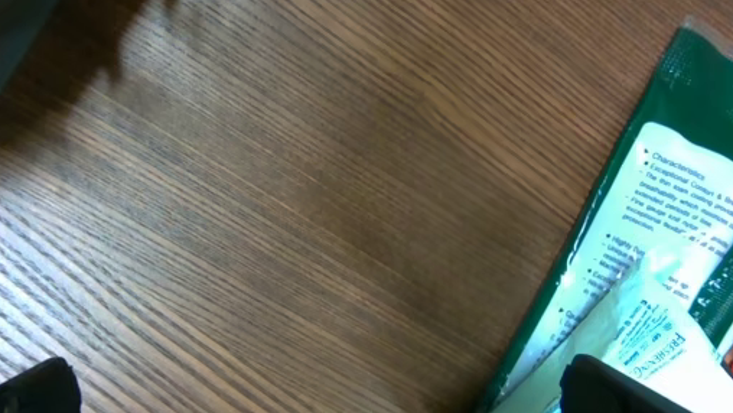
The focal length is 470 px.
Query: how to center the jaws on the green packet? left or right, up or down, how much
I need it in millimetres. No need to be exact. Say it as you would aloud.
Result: right by one hundred thirty-eight millimetres, up by seven millimetres
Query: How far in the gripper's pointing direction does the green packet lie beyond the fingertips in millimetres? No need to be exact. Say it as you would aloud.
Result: ninety-three millimetres
